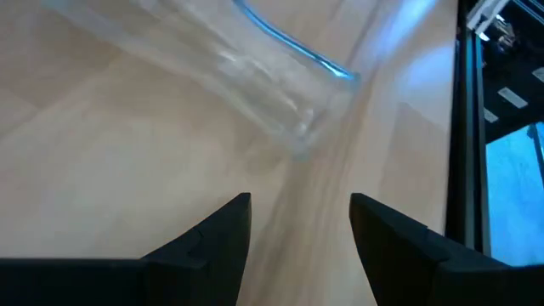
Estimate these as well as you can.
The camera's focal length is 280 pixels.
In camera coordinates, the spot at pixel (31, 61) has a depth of 0.107 m.
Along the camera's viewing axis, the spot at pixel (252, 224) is 0.110 m out.
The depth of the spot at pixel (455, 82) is 0.238 m.
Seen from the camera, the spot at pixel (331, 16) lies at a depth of 0.212 m.
